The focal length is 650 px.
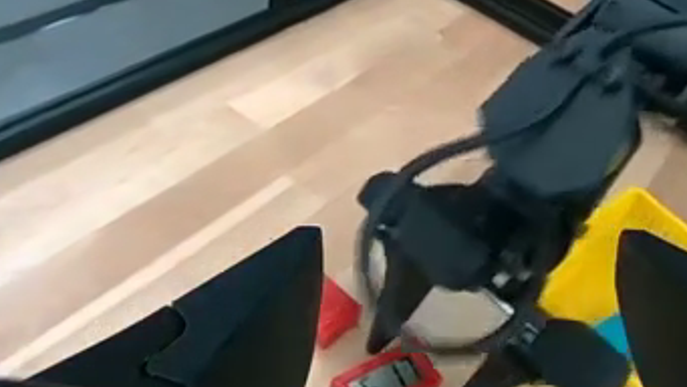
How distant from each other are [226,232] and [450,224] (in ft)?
0.74

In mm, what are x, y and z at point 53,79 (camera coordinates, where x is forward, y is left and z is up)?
(1909, 816, 326)

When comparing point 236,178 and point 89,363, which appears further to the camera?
point 236,178

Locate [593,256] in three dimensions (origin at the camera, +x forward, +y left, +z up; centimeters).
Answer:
(47.7, -18.8, -4.8)

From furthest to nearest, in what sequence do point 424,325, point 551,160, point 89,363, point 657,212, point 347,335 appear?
1. point 657,212
2. point 347,335
3. point 424,325
4. point 551,160
5. point 89,363

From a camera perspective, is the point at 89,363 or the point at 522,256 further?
the point at 522,256

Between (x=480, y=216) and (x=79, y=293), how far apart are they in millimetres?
275

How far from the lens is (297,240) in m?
0.10

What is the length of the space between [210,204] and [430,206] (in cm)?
23.6

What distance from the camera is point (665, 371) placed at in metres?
0.09

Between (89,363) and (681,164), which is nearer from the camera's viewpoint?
(89,363)

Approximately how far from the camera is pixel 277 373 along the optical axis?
0.09 meters

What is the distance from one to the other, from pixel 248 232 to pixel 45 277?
0.14 meters

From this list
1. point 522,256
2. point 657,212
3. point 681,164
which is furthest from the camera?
point 681,164

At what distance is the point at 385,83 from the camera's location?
652mm

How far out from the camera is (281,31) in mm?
686

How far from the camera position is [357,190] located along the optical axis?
21.55 inches

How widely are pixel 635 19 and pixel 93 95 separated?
0.43 m

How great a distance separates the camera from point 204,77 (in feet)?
2.02

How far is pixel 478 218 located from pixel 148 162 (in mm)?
309

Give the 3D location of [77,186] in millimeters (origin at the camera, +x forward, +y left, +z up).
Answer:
(507, 196, 6)

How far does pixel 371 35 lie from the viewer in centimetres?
70.8

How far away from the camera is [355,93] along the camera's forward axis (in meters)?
0.64
